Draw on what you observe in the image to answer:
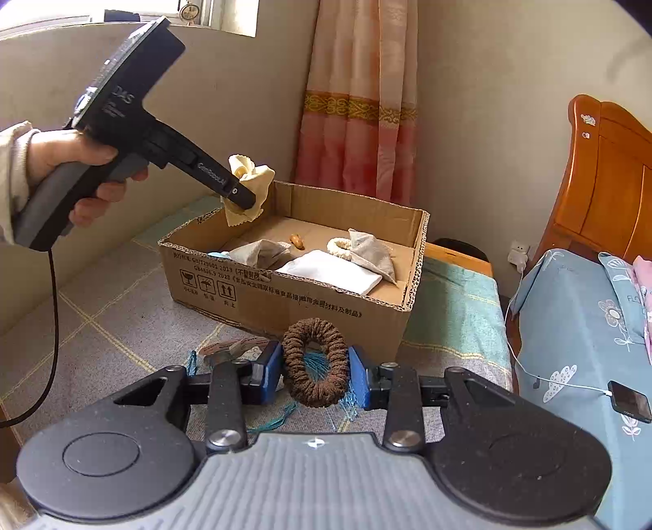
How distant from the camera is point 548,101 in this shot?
750 mm

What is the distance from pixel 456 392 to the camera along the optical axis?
0.075 metres

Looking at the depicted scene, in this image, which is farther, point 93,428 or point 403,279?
point 403,279

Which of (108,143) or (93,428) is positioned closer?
(93,428)

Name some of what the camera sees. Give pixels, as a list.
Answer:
- brown knitted ring (315,361)

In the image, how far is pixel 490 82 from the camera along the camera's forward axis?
0.832 metres

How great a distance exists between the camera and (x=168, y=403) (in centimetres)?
6.7

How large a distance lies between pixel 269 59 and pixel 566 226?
109.1 cm

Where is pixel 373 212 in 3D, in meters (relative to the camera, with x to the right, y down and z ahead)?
(0.085, -0.103, 0.446)

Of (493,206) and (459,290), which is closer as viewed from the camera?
(459,290)

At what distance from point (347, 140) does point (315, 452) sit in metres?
0.880

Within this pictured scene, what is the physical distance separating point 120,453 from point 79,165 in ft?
0.646

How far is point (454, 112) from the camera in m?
0.962

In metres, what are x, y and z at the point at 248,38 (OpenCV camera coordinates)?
(-0.151, -0.536, 0.501)

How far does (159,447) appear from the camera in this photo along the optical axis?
0.049 m

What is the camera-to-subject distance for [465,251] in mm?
1166

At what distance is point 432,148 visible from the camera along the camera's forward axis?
3.508 ft

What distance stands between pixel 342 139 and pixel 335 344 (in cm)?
81.1
